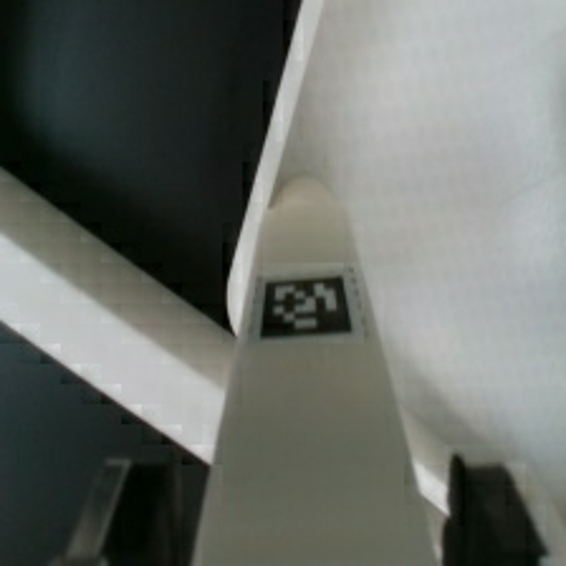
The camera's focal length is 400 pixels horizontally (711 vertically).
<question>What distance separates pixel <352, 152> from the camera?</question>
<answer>6.7 inches.</answer>
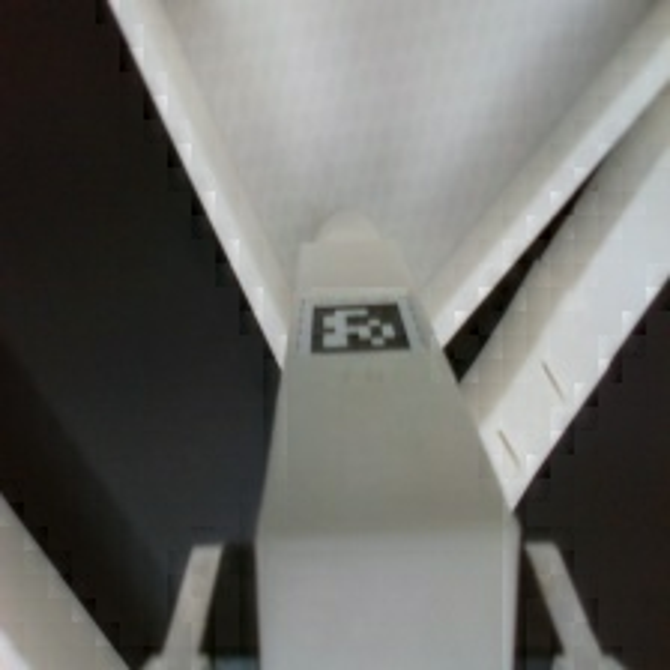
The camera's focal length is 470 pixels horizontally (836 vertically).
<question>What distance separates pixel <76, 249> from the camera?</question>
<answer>7.7 inches.</answer>
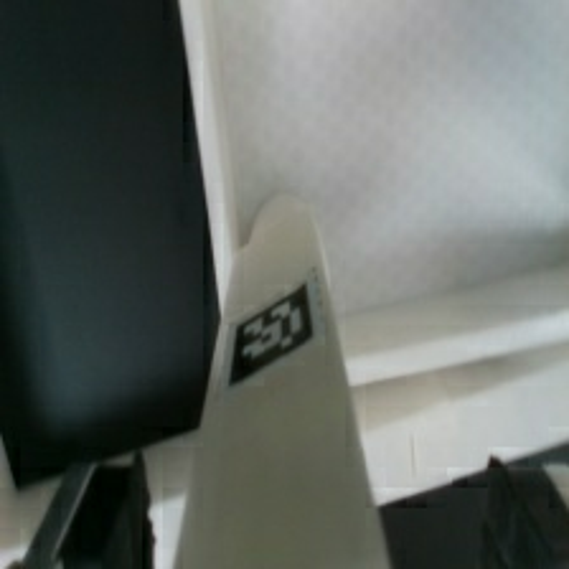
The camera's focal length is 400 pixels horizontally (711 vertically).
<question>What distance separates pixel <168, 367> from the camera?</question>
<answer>7.5 inches.</answer>
